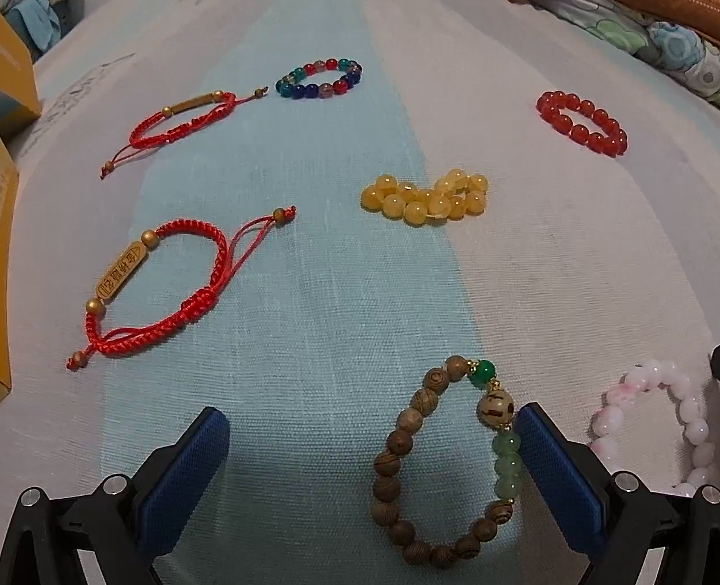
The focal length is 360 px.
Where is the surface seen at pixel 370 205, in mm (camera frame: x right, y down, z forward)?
(4, -38, 151)

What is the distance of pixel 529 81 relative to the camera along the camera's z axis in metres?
0.246

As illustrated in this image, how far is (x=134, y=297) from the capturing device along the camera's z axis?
4.97 inches

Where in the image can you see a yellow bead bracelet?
[425, 197]

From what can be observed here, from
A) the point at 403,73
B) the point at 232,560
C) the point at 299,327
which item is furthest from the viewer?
the point at 403,73

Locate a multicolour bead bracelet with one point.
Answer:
(319, 79)

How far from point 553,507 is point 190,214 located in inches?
6.99

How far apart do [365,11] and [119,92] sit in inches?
12.91

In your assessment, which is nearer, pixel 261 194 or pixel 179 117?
pixel 261 194

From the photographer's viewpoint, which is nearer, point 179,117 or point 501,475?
point 501,475

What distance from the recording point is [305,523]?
0.296 feet

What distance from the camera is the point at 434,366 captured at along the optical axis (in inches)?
4.59

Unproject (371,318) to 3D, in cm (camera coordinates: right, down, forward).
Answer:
(0.4, 0.9, 12.5)

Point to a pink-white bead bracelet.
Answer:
(655, 425)

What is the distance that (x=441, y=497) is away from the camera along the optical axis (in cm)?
9.4

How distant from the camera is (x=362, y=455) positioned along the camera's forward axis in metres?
0.101

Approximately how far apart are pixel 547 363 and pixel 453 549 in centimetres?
7.4

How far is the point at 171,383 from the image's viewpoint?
110 mm

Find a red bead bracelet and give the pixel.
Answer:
(581, 122)

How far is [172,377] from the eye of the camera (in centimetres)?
11.2

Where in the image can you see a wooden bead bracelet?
(446, 462)

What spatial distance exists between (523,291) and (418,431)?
71mm
